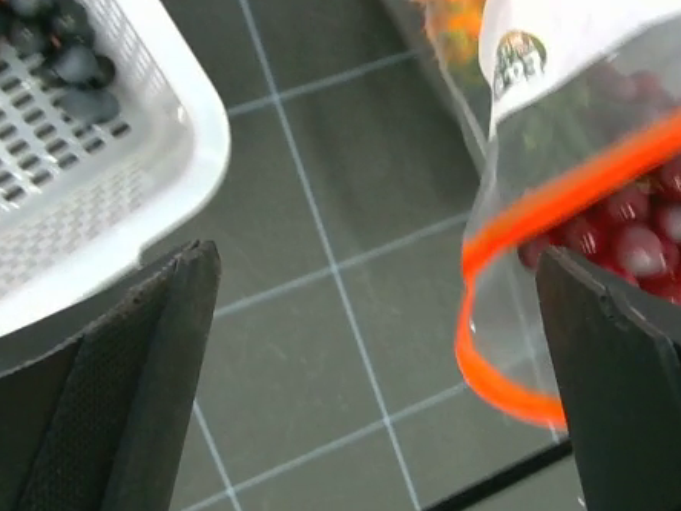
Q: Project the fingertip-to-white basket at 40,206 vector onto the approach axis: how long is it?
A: Approx. 11.4 centimeters.
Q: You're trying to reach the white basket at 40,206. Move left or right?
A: That's left.
